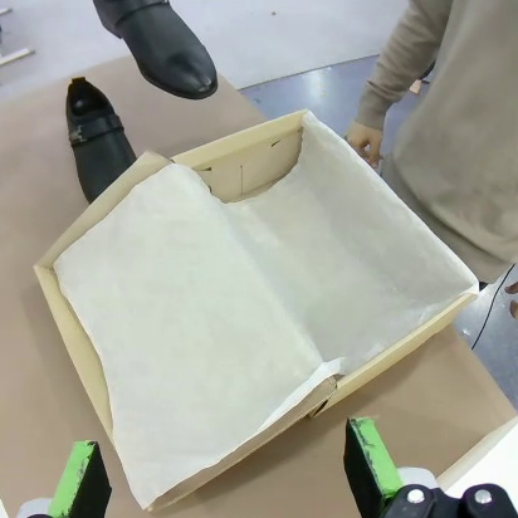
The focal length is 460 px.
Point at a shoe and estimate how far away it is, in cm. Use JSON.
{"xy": [135, 13], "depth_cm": 48.1}
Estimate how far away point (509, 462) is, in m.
0.395
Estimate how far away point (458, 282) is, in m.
0.464
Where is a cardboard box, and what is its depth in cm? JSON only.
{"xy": [239, 165], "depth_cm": 60.2}
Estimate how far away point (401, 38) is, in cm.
67.5
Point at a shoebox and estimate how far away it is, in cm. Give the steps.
Position in the image: (404, 265)
Endpoints: (79, 376), (388, 188)
Size in the image = √((388 − 79)² + (376 − 188)²) = 362 px
Actual size ≈ 41.9 cm
Depth = focal length × actual size ÷ size in the image = 460 × 41.9 ÷ 362 = 53.2 cm
